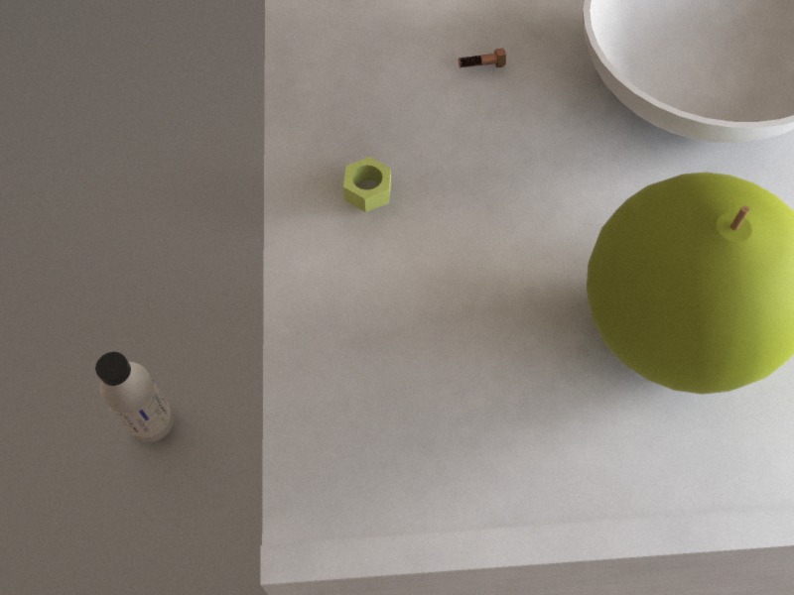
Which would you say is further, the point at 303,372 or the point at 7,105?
the point at 7,105

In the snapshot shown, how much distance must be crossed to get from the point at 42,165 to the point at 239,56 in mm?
308

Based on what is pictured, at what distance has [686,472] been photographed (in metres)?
0.310

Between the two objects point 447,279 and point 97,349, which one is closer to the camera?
point 447,279

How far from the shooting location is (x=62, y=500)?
35.41 inches

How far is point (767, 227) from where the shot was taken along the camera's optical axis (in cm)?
27.5

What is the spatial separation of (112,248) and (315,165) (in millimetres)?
742

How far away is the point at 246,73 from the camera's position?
118.7 cm

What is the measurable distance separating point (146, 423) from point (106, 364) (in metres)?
0.102

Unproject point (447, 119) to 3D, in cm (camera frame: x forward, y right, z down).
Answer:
(39.0, 2.3, -8.2)

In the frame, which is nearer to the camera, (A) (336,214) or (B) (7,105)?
(A) (336,214)

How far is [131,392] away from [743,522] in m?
0.654

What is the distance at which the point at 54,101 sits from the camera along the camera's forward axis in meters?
1.164

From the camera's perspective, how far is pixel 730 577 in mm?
347

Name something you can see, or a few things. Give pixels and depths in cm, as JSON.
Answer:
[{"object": "bolt", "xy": [484, 59], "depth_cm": 39.9}, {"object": "nut", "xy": [367, 173], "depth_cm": 36.9}]

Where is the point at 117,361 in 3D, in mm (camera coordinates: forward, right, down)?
(814, -267, 61)

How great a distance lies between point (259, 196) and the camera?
1086 mm

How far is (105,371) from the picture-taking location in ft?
2.653
